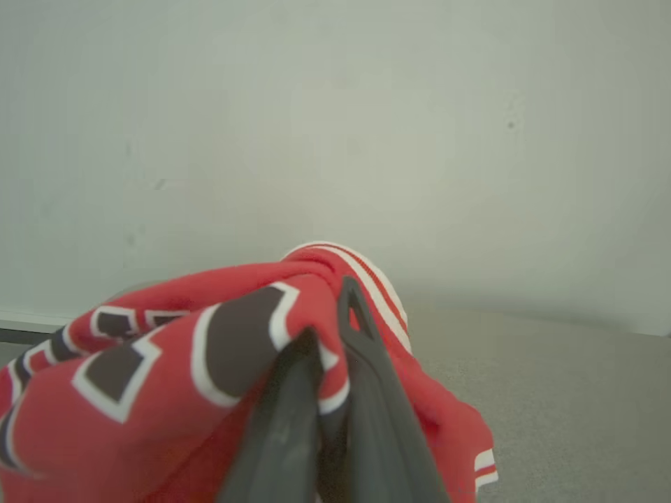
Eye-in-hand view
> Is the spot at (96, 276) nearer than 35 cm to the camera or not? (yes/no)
No
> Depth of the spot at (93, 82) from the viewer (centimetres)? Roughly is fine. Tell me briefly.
Looks like 32 cm.
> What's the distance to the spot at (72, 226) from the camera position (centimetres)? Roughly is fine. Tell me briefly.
Looks like 41 cm.
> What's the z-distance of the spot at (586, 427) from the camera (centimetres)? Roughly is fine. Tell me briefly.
The spot at (586, 427) sits about 30 cm away.
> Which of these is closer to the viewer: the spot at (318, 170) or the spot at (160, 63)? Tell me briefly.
The spot at (160, 63) is nearer the lens.
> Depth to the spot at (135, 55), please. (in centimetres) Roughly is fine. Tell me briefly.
Roughly 31 cm.
